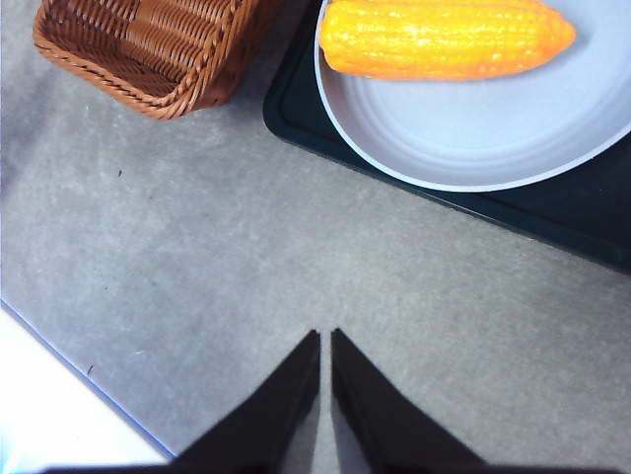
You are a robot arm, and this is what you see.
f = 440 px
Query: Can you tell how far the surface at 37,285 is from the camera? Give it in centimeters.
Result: around 39.1 cm
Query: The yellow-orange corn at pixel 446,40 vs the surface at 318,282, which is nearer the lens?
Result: the yellow-orange corn at pixel 446,40
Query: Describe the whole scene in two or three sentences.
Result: A mottled grey surface is seen from above, with a brown woven basket at the top left and a dark tray at the top right. A pale round dish sits on the tray and holds a yellow-orange ear of corn. The dark tips of a gripper reach in from the bottom edge, and the middle of the surface is mostly empty.
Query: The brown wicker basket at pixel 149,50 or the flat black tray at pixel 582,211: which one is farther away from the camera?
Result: the brown wicker basket
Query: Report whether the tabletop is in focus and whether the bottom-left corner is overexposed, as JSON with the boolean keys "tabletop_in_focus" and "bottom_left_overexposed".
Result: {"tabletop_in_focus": true, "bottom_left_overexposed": true}
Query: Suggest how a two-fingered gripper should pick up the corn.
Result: Grip it across its narrow width, near the middle.
